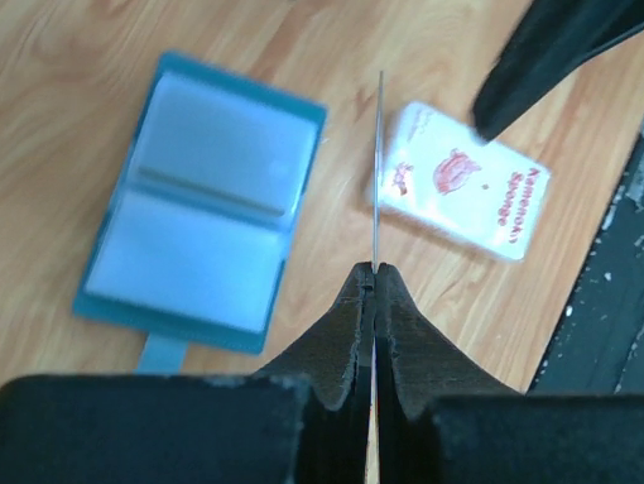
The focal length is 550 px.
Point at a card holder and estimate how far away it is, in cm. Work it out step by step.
Location: (201, 209)
Edges: (111, 195), (287, 257)
Size in pixels = √((287 - 111)² + (257 - 195)²) = 187 px
Actual size ≈ 10.3 cm
Distance from the camera = focal length × actual size / size in pixels = 550 × 10.3 / 187 = 30.3 cm
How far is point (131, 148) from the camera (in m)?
0.31
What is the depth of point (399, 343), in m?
0.09
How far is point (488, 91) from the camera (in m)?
0.11
